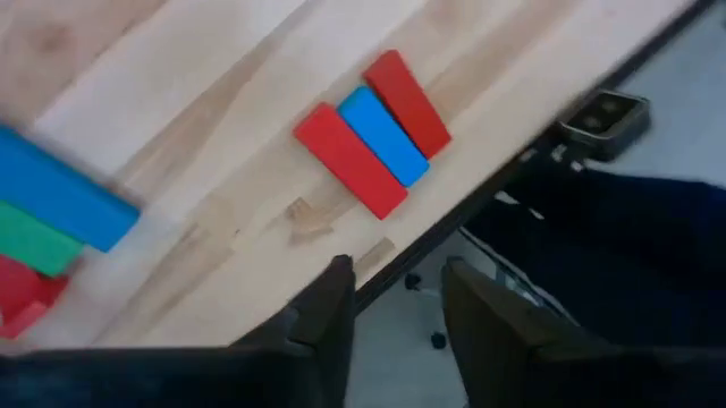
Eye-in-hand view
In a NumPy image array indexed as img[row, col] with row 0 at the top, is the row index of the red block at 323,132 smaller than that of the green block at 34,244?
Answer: yes
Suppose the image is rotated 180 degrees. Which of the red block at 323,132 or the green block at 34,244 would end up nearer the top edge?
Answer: the green block
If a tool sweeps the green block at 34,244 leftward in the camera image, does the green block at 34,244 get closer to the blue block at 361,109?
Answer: no
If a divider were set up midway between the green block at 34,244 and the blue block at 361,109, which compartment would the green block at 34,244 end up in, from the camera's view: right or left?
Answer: left
